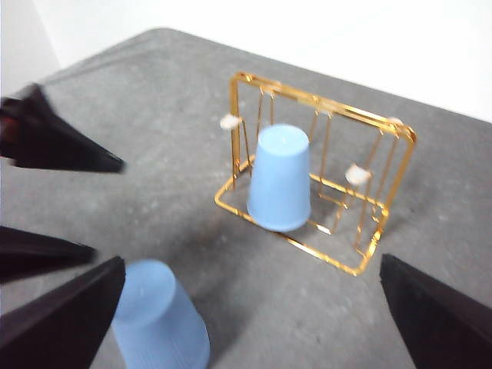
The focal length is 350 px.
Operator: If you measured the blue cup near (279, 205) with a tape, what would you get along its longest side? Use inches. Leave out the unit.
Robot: 5
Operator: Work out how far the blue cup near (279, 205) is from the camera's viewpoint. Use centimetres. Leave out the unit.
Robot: 41
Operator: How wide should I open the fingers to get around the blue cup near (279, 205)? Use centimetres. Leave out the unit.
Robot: 7
